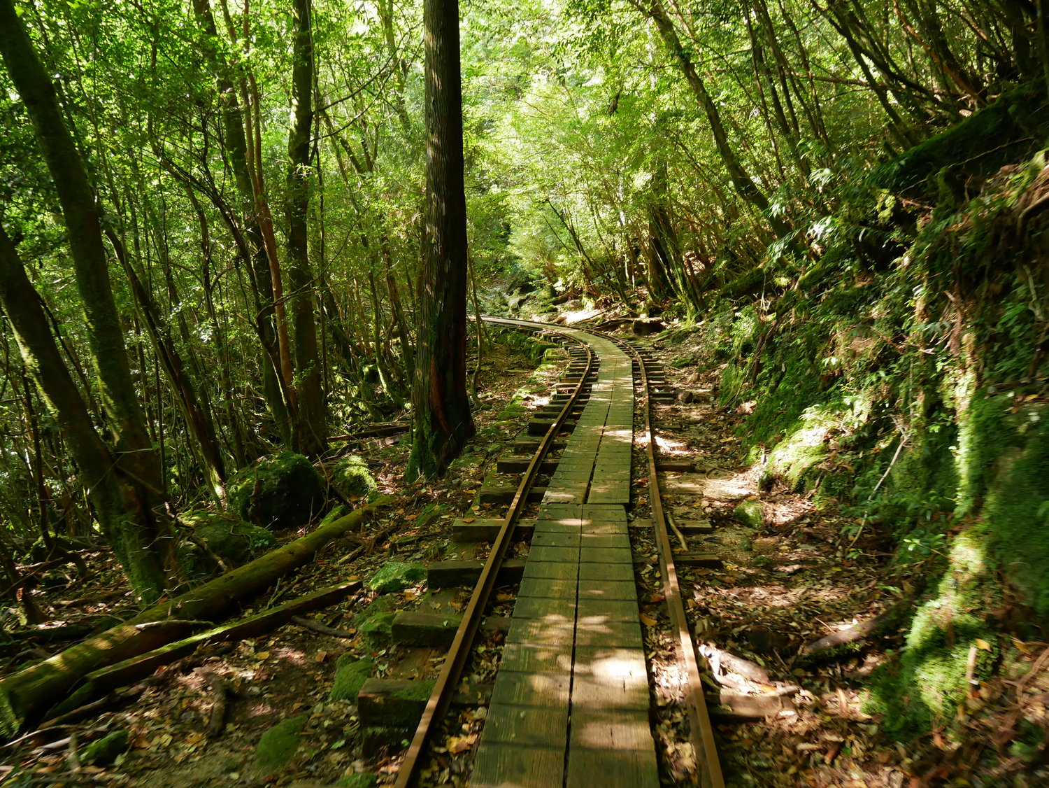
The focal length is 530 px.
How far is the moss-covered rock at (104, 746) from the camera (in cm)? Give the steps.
Edge pixels: (80, 760), (128, 734)
Physical size ≈ 30.7 cm
Size in pixels = √((128 − 80)² + (760 − 734)²) = 55 px
Depth = focal length × physical size ÷ size in pixels = 530 × 30.7 ÷ 55 = 295.8 cm
